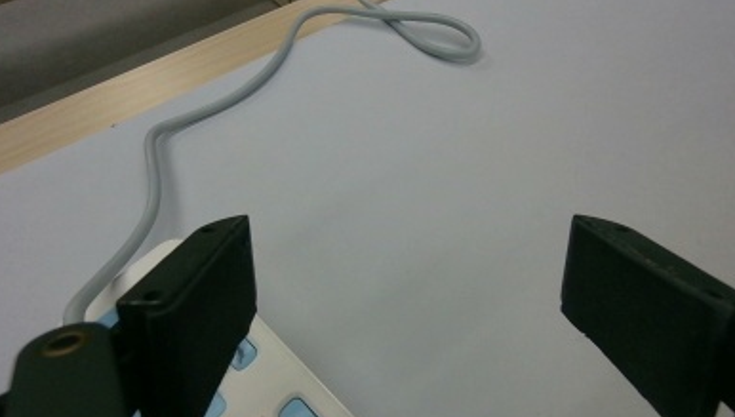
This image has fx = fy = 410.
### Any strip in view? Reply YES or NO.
YES

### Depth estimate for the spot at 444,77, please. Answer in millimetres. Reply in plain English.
The depth is 332 millimetres.

